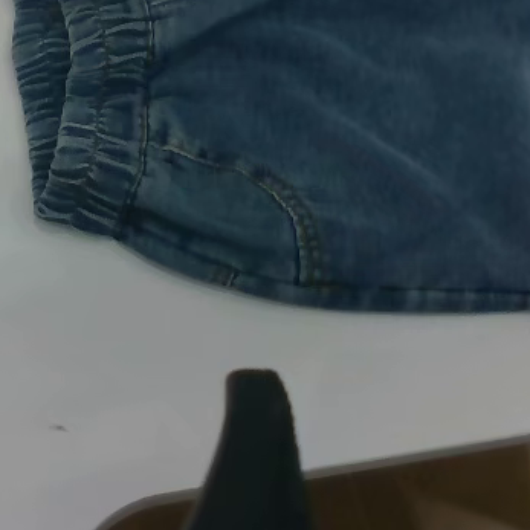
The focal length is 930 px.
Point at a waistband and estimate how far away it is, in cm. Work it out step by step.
Pixel: (80, 14)
Opposite edges: (12, 51), (149, 40)
Span in the image = sqrt((149 - 12)**2 + (51 - 40)**2) = 137 px
Physical span ~ 7.4 cm
Distance from the camera = focal length * physical span / span in the image = 930 * 7.4 / 137 = 50.2 cm
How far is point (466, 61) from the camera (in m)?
0.489
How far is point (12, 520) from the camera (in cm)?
38.4
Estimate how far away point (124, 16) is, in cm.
47.5
